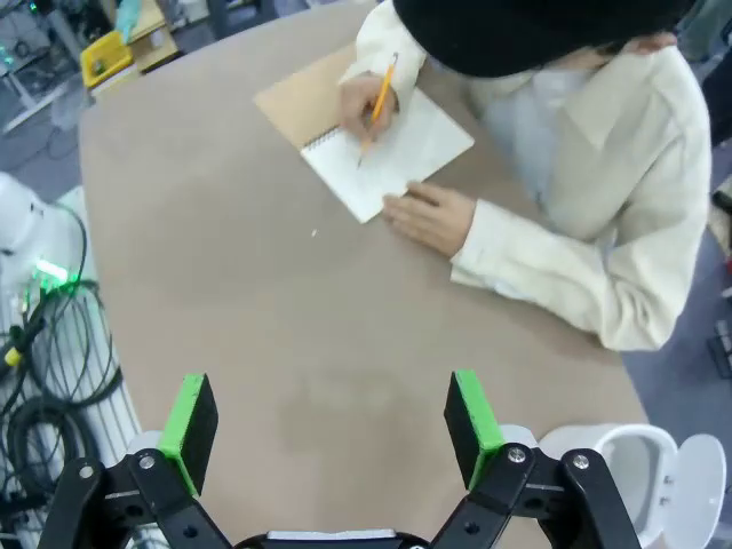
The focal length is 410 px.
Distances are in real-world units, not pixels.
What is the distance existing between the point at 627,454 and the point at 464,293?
28.3cm

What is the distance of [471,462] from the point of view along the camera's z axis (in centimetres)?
11.2

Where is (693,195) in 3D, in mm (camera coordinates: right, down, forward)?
(362, -98, 348)

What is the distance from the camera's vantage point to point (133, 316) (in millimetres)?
486

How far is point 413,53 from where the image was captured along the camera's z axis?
0.545 m

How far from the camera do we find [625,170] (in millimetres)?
408

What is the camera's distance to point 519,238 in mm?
458

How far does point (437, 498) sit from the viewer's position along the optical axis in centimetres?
42.8

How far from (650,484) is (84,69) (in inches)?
91.73

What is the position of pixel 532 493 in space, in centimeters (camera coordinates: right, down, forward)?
(4.3, 5.4, 9.2)

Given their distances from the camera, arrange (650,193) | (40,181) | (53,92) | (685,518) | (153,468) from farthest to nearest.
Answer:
(53,92) → (40,181) → (650,193) → (685,518) → (153,468)

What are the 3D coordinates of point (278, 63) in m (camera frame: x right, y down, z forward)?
(-0.143, -0.363, 0.609)

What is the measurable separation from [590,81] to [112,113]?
72.7 centimetres

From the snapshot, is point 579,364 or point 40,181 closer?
point 579,364

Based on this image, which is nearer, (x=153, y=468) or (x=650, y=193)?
(x=153, y=468)

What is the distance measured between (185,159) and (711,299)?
6.737ft

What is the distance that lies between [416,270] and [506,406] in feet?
0.649

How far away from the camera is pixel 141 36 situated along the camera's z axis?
1412mm

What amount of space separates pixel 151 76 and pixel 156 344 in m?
0.481

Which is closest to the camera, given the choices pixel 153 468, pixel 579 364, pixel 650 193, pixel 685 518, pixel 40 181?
pixel 153 468

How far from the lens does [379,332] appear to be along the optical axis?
1.590 feet

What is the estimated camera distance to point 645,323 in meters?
0.429
